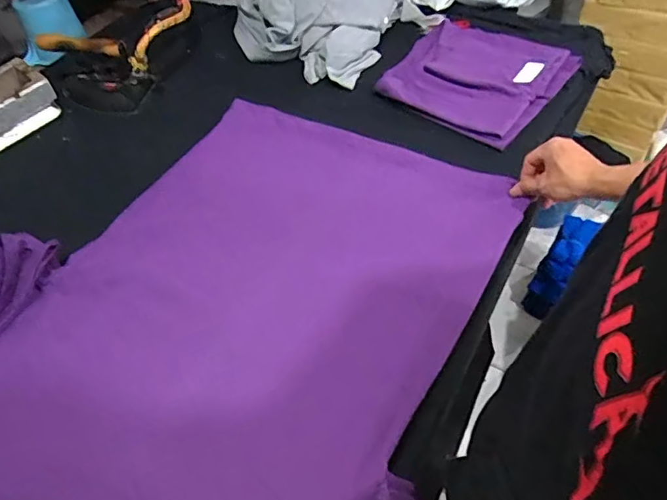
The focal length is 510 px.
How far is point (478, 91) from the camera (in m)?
0.917
